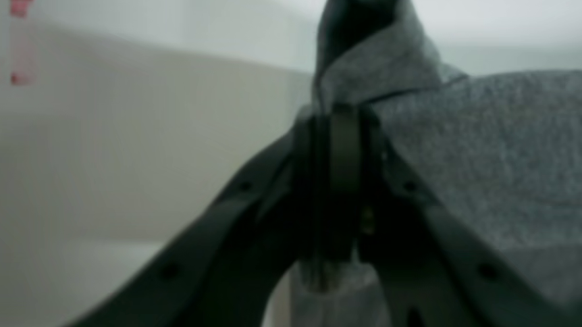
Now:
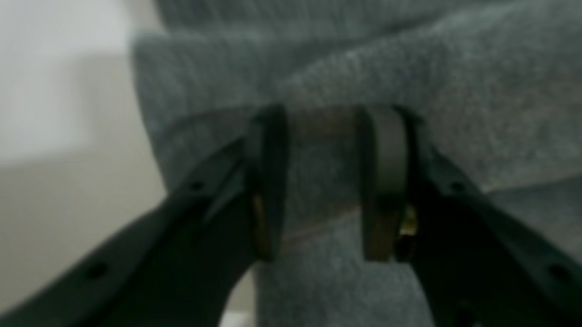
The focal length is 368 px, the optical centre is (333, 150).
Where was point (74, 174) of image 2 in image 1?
out of view
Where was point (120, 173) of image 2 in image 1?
out of view
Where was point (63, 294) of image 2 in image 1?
on the gripper
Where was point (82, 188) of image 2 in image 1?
out of view
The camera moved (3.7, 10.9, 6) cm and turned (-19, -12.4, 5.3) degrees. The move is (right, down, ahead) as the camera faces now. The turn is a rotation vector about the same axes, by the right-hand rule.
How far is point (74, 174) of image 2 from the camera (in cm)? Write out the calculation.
In image 1: out of view, so can't triangulate
Estimated depth ~ 15.1 cm
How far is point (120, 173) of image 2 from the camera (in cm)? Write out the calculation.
In image 1: out of view, so can't triangulate
Estimated depth ~ 14.8 cm
